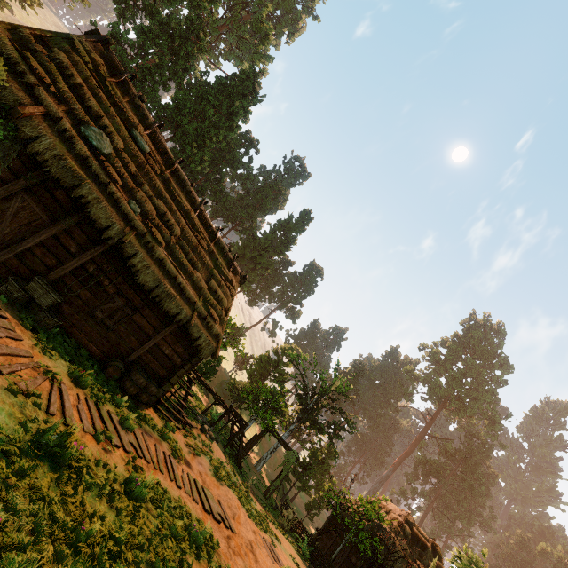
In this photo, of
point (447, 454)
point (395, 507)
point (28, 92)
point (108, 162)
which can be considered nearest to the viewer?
point (28, 92)

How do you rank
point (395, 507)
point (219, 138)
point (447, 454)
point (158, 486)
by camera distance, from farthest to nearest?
point (447, 454), point (219, 138), point (395, 507), point (158, 486)

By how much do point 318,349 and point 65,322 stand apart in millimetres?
65375

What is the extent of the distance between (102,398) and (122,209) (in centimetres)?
616

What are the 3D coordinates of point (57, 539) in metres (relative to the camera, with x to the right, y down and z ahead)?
(-3.13, 3.52, 3.91)

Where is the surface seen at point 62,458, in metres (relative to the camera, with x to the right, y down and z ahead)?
(-3.79, 2.98, 4.86)

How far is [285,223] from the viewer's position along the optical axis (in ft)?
186

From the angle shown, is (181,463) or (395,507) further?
(395,507)

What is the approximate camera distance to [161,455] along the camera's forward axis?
9.06 meters

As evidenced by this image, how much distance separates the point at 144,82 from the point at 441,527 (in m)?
76.3

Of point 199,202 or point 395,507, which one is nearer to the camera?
point 199,202

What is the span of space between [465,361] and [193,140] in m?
64.4

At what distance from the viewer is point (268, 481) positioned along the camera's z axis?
32094 millimetres

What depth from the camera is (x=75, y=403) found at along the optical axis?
22.2 feet

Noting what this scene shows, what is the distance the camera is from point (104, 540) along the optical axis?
4.38 m

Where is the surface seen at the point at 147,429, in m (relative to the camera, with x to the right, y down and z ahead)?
(-4.73, 5.03, 9.85)

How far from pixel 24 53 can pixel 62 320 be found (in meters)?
7.98

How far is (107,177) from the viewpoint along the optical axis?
376 inches

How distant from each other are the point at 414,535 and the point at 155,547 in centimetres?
2044

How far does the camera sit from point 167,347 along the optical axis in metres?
11.9

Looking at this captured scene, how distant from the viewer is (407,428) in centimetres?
6794

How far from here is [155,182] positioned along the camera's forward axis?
472 inches
